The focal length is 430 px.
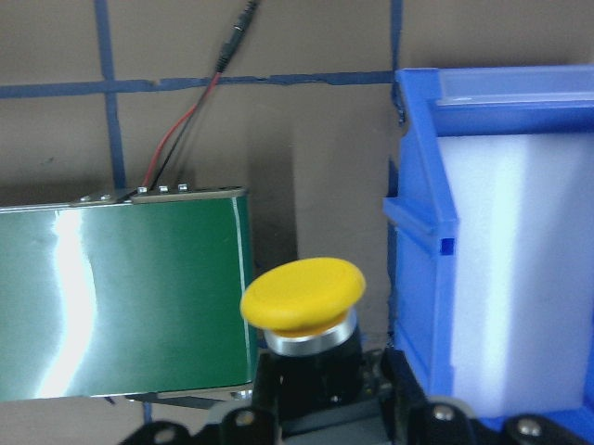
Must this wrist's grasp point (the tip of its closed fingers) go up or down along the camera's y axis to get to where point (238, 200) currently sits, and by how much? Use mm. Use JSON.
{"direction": "up", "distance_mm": 73}

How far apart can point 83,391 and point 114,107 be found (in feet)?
0.75

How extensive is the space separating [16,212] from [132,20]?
0.567ft

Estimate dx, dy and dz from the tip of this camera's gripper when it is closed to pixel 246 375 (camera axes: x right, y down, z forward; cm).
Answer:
(-5.3, 6.3, 17.9)

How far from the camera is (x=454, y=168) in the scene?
35.3cm

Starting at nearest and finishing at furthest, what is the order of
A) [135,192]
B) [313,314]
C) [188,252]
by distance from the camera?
[313,314] → [188,252] → [135,192]

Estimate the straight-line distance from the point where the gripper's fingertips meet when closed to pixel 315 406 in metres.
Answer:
0.03

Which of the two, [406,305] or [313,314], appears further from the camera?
[406,305]

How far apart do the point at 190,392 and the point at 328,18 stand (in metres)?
0.32

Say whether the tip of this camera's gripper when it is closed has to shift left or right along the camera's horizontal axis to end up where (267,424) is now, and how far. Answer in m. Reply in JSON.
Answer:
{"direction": "left", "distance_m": 0.020}

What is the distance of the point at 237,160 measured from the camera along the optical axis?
37.2cm

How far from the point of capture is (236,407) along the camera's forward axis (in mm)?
117

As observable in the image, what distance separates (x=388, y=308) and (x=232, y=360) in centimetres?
15.7

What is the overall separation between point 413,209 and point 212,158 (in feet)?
0.57

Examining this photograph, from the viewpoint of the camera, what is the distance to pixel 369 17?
1.152 feet

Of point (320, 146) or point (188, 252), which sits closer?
point (188, 252)

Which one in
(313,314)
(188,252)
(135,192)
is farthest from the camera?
(135,192)

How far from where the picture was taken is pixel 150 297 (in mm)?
324

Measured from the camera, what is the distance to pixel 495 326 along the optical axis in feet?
1.26

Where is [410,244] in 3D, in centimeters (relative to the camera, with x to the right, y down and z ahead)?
(8.6, 1.7, 33.3)

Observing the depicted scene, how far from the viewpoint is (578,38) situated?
36.2 centimetres

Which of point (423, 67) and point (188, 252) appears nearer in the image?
point (188, 252)

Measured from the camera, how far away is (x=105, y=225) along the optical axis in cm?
30.9

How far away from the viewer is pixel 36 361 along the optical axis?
330 mm

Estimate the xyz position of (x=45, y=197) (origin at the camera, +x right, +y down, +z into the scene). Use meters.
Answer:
(-0.219, -0.021, 0.373)

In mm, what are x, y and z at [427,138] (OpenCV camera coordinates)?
(84, -55, 282)

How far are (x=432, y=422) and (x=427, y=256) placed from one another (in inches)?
7.17
